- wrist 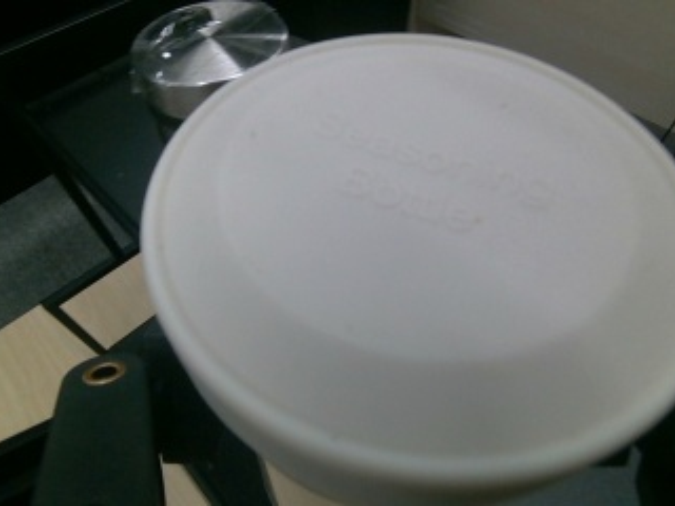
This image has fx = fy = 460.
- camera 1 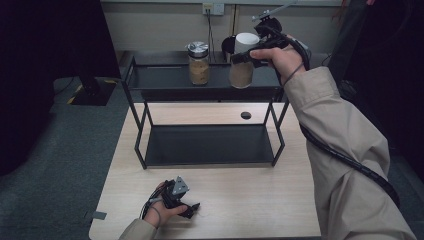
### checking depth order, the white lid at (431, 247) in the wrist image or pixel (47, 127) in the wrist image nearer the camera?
white lid at (431, 247) in the wrist image

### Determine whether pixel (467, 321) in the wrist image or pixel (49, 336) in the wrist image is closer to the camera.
pixel (467, 321) in the wrist image

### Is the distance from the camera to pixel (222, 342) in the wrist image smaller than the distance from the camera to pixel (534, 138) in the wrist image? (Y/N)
Y

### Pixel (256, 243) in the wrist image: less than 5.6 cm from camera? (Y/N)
N

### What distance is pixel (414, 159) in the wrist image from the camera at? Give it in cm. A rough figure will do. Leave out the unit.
8

